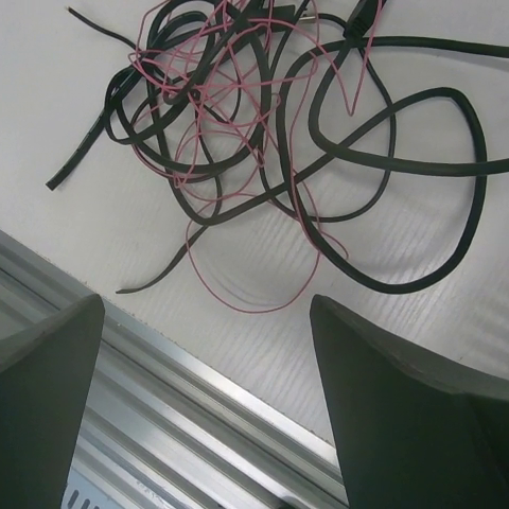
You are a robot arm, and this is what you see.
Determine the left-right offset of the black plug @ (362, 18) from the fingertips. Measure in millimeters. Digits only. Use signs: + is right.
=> +92
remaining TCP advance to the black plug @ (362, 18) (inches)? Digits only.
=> 7.1
